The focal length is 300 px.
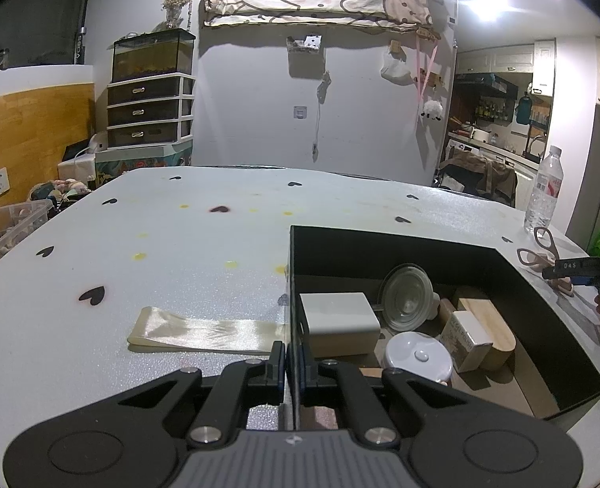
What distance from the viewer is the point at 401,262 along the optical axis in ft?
0.79

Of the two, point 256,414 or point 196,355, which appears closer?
point 256,414

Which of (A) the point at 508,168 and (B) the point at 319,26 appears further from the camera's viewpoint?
(A) the point at 508,168

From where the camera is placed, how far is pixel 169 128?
1.00 metres

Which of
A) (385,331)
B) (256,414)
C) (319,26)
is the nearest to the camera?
(256,414)

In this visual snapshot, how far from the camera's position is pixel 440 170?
1266 millimetres

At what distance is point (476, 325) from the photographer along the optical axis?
19.3cm

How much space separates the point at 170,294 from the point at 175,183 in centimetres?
36.8

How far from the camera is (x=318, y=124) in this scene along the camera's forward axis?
122.1 cm

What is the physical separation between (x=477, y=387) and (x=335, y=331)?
0.12 m

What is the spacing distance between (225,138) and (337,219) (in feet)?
3.25

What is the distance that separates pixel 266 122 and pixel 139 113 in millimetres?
540

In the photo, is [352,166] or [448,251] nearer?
[448,251]

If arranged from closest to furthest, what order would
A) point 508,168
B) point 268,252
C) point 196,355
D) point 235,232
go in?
1. point 196,355
2. point 268,252
3. point 235,232
4. point 508,168

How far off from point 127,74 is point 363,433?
1.34m

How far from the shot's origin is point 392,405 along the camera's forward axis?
73mm

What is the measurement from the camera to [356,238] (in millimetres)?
232

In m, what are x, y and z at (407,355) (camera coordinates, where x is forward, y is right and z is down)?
(0.182, 0.074, 0.074)

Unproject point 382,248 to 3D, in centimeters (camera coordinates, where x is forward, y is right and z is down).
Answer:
(23.7, 6.7, 0.3)

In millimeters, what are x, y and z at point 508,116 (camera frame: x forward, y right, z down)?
(2375, 2223, -1454)

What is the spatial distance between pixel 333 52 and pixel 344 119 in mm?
316

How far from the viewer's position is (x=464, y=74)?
2.56 meters

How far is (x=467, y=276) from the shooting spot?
0.824 feet
